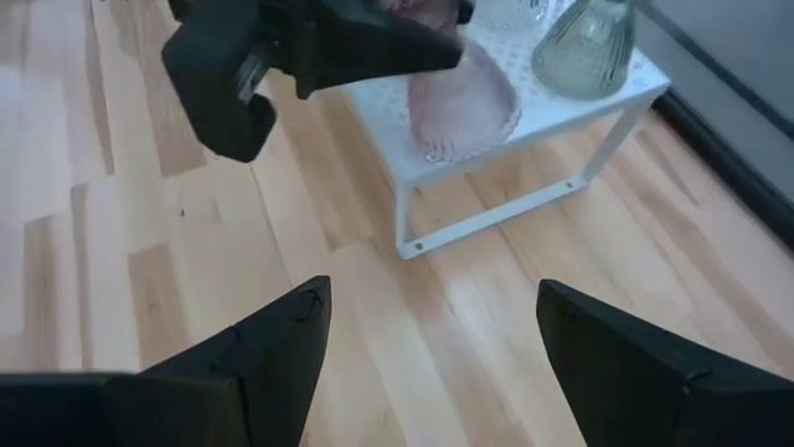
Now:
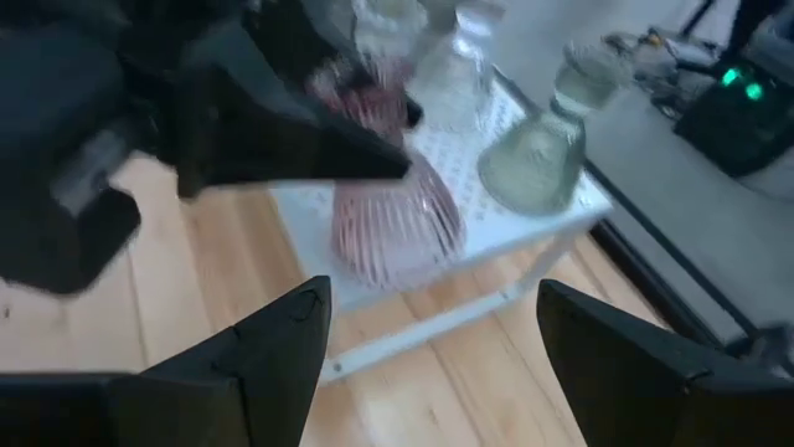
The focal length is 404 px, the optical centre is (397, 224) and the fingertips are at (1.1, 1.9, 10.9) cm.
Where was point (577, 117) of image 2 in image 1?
out of view
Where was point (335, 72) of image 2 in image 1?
out of view
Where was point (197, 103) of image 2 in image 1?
[302, 22]
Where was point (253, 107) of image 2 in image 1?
[337, 18]
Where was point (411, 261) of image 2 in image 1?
[472, 136]
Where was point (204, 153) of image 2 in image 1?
[310, 61]
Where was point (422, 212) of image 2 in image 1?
[479, 95]
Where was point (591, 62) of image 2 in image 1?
out of view
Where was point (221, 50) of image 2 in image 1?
out of view
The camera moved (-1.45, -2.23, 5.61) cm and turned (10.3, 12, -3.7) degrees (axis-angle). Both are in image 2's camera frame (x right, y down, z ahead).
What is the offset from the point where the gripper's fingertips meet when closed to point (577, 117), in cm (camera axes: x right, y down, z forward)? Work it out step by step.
Match in image 1: out of view, so can't triangulate
Estimated depth ~ 22.9 cm
Right of the camera = (x - centre x) * depth / focal length = (577 - 397) * 22.9 / 404 = 10.2 cm
Down from the camera = (y - centre y) * depth / focal length = (117 - 224) * 22.9 / 404 = -6.1 cm
Offset = (right, down, depth) - fingertips = (10.2, -6.1, 22.9) - (1.1, 1.9, 10.9) = (9.1, -8.0, 12.0) cm
Would the fingertips close on that exact spot? no
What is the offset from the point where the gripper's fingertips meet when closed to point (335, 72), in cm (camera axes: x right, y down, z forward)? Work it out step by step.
Match in image 1: out of view, so can't triangulate
Estimated depth ~ 14.8 cm
Right of the camera = (x - centre x) * depth / focal length = (335 - 397) * 14.8 / 404 = -2.3 cm
Down from the camera = (y - centre y) * depth / focal length = (72 - 224) * 14.8 / 404 = -5.6 cm
Offset = (right, down, depth) - fingertips = (-2.3, -5.6, 14.8) - (1.1, 1.9, 10.9) = (-3.4, -7.5, 3.9) cm
Would the fingertips close on that exact spot? no
